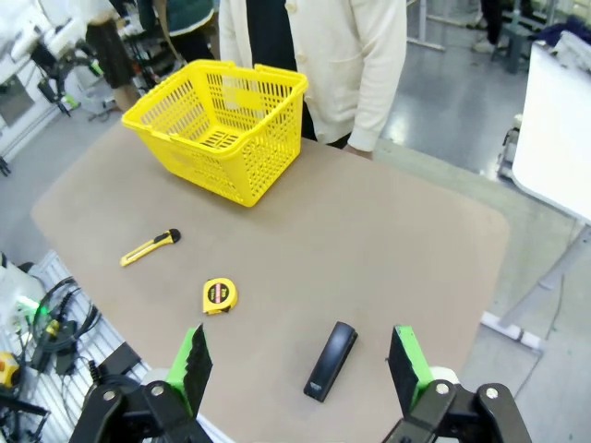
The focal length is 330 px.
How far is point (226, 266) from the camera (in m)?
0.604
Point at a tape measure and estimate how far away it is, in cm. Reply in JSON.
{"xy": [219, 295], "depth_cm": 54.7}
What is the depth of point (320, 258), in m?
0.585
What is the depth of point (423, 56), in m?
2.719
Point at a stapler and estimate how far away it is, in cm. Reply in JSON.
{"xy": [331, 361], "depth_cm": 43.3}
